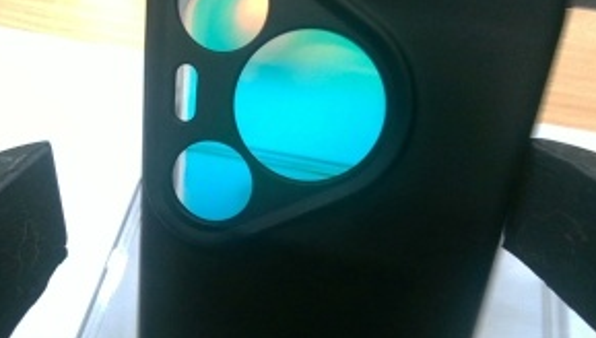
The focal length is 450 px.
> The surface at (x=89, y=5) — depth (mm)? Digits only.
272
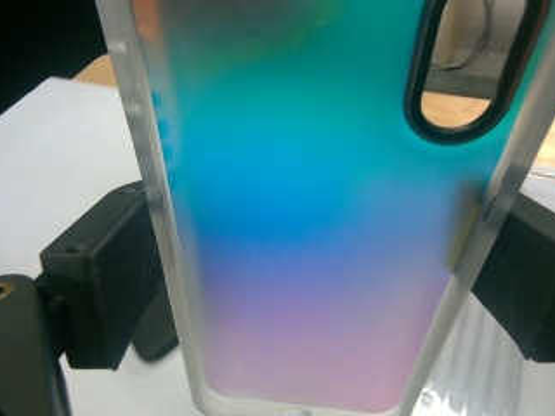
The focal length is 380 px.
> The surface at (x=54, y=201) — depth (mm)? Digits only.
398
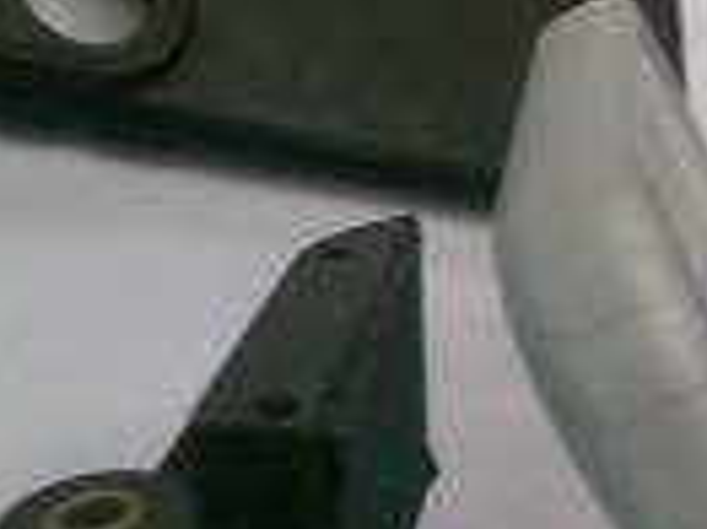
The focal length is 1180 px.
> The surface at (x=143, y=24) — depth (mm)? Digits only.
177
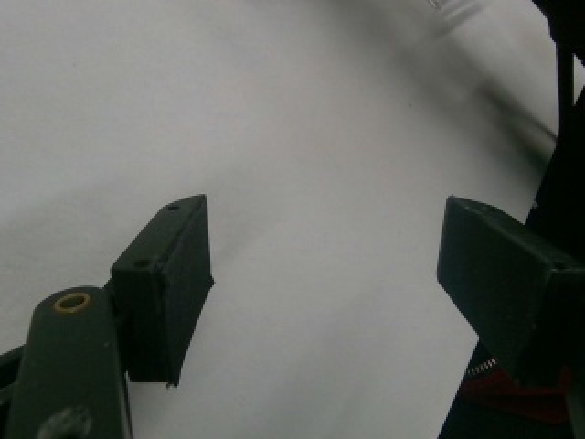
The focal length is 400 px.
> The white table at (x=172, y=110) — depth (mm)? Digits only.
163
